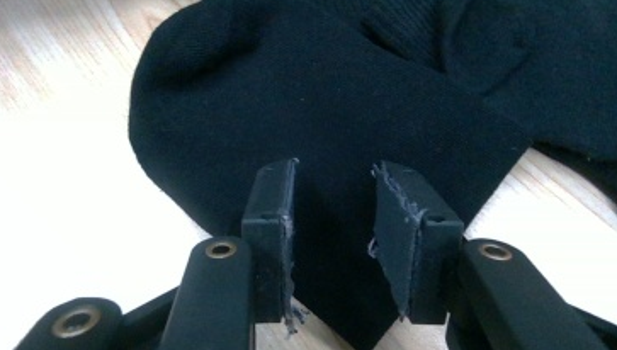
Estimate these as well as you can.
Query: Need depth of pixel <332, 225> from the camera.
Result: Pixel <332, 225> is at a depth of 0.101 metres.
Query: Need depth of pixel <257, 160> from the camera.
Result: Pixel <257, 160> is at a depth of 0.110 metres.
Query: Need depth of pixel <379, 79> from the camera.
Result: Pixel <379, 79> is at a depth of 0.117 metres.
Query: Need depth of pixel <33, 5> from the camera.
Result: Pixel <33, 5> is at a depth of 0.152 metres.
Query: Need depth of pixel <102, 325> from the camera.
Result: Pixel <102, 325> is at a depth of 0.055 metres.
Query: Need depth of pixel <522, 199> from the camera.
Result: Pixel <522, 199> is at a depth of 0.123 metres.
